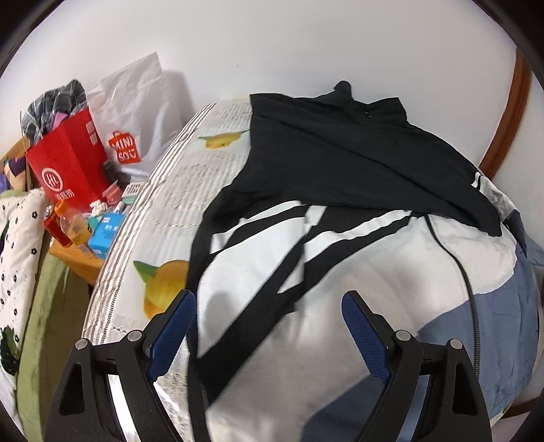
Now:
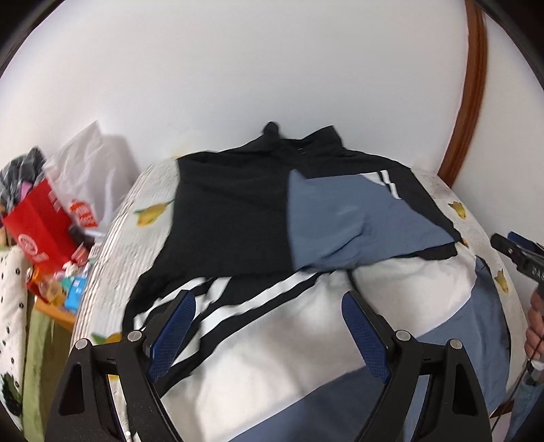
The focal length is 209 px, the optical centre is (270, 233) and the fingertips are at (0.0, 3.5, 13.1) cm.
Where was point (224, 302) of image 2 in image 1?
[326, 228]
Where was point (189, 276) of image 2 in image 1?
[279, 199]
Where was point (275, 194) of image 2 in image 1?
[356, 142]
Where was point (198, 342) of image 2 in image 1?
[303, 268]
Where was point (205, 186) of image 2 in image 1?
[283, 122]
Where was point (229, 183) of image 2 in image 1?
[310, 123]
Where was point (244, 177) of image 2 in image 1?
[323, 122]
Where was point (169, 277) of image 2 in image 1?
[255, 196]
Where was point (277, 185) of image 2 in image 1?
[356, 134]
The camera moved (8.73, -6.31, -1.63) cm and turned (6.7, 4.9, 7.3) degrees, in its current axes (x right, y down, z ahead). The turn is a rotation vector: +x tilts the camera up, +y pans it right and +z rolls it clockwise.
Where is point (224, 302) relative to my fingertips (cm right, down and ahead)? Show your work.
Match in image 1: (326, 228)
Lens distortion: small
Without the rotation = (326, 228) rotated by (-6.7, -4.9, -7.3) degrees = (308, 246)
Parallax in x = 308 - 224 = 84 px
Pixels from centre = 308 - 270 = 38 px
Depth = (focal length * move right - pixels from centre * move ahead) / parallax = (209 * 8.73 - 38 * (-1.63)) / 84 = (1824.57 - (-61.94)) / 84 = 1886.51 / 84 = 22.5 cm
Right of the camera: about -5.1 cm
Down from the camera: about 7.8 cm
From the fingertips = (right, down, depth) - fingertips = (-5.1, 7.8, 22.5) - (0.0, 3.5, 13.1) = (-5.1, 4.3, 9.4) cm
Between the fingers? no
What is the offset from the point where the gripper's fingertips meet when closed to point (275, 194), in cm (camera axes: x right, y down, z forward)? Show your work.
Match in image 1: (356, 142)
Lens distortion: too large to triangulate
Estimated depth: about 33.9 cm
Right of the camera: about 1.0 cm
Down from the camera: about -6.4 cm
From the fingertips = (right, down, depth) - fingertips = (1.0, -6.4, 33.9) - (0.0, 3.5, 13.1) = (1.0, -9.9, 20.8) cm
Between the fingers? no
